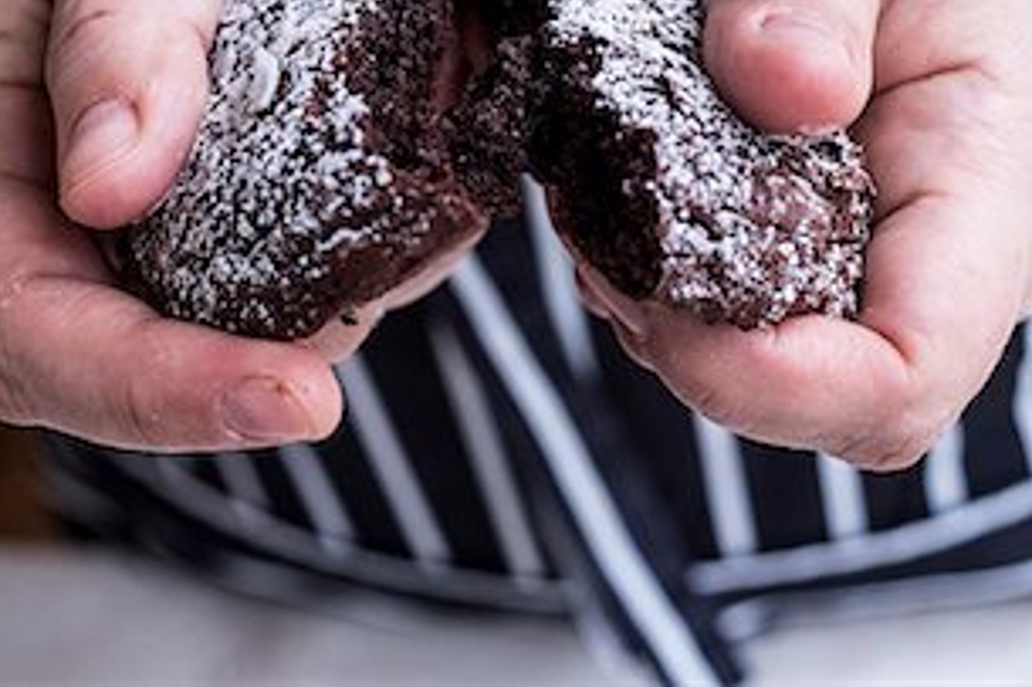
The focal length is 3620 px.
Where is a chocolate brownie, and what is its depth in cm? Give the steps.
Location: (485, 99)
Opposite edges: (214, 93), (857, 147)
Apparent size = sqrt((857 - 214)^2 + (147 - 93)^2) = 645 px
Actual size: about 9.3 cm
Distance from the camera = focal length * actual size / apparent size = 3620 * 9.3 / 645 = 52.2 cm
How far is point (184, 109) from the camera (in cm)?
52.0
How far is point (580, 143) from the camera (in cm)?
52.3
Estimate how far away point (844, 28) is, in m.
0.504
